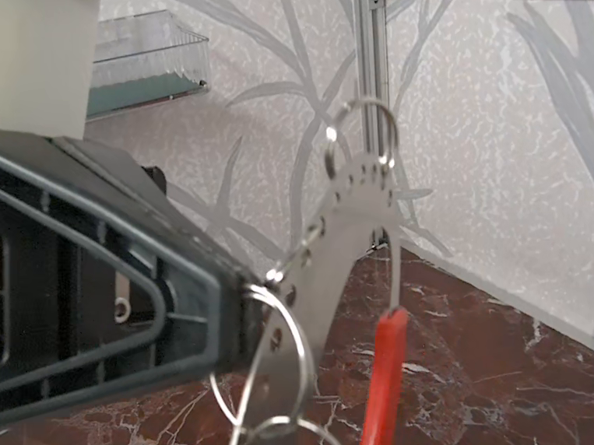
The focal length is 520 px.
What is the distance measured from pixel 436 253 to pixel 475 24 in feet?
1.06

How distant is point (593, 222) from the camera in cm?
63.1

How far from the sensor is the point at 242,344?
0.09m

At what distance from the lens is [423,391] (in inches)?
23.60

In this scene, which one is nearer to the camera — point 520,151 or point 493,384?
point 493,384

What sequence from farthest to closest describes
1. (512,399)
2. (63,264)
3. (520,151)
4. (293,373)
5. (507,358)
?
(520,151) → (507,358) → (512,399) → (63,264) → (293,373)

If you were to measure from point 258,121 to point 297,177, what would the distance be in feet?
0.37

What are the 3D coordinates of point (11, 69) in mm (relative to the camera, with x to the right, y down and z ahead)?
(-77, -38, 142)

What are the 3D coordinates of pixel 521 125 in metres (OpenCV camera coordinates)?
(0.274, -0.108, 0.674)

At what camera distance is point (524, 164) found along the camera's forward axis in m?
0.69

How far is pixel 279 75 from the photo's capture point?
782 mm

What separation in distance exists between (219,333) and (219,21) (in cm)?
68.8

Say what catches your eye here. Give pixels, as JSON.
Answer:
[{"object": "keyring", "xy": [346, 230]}]

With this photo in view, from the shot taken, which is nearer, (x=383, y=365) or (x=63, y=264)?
(x=383, y=365)

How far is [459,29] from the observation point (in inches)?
27.95

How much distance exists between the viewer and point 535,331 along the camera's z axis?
663 millimetres

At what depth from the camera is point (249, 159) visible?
798 millimetres
